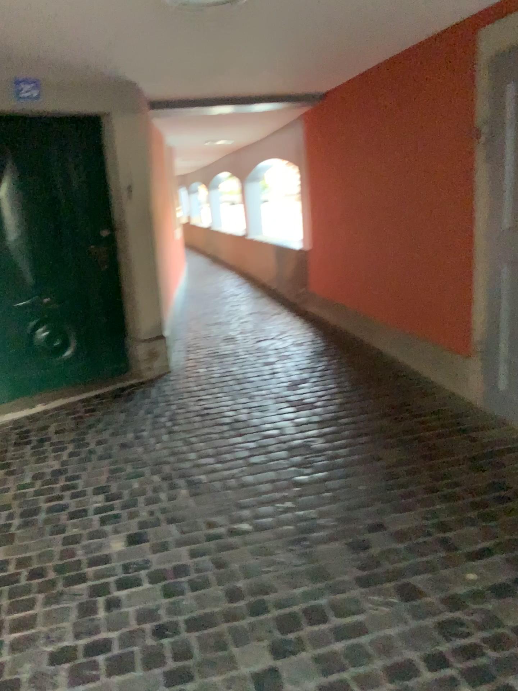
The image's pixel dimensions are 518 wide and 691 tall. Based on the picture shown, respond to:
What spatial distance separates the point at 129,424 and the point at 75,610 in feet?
5.28

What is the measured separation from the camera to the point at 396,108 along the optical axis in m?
3.84

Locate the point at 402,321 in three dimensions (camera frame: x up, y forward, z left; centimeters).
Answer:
(12, 418, -106)

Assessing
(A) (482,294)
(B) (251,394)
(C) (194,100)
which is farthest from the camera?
(C) (194,100)

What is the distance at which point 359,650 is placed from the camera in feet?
5.46

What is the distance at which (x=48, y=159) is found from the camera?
3830 millimetres

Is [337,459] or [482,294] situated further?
[482,294]

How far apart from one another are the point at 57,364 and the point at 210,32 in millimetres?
2460

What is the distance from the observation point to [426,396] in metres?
3.52

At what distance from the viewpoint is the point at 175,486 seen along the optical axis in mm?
2686

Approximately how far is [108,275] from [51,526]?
2.20m

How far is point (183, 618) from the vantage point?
1850 millimetres

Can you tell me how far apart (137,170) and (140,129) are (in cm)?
31

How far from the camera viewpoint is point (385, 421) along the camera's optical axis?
3.22 metres

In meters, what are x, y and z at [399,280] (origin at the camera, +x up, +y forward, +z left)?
(0.42, 4.13, -1.03)

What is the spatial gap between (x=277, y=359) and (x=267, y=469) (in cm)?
175

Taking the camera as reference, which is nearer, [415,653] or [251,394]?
[415,653]

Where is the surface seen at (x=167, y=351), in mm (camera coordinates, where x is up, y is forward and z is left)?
(-110, 4820, 768)

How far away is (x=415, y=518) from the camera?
7.52 ft

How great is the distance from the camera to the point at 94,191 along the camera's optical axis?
4070mm

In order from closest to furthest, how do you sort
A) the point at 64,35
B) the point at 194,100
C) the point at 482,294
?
1. the point at 64,35
2. the point at 482,294
3. the point at 194,100

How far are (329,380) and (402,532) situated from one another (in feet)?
5.79
